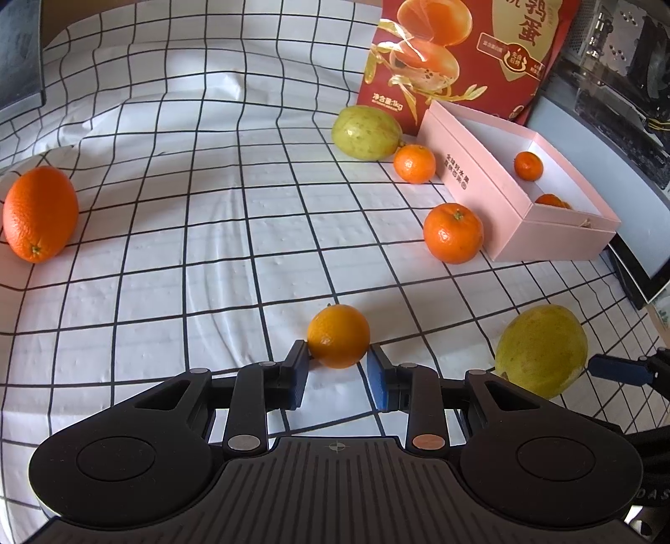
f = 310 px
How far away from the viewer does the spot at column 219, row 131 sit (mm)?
307 millimeters
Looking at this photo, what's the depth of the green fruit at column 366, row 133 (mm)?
270 millimeters
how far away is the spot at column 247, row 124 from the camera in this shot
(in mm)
318 millimeters
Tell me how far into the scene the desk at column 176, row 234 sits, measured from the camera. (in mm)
208 millimeters
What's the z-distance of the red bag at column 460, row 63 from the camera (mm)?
289 millimeters
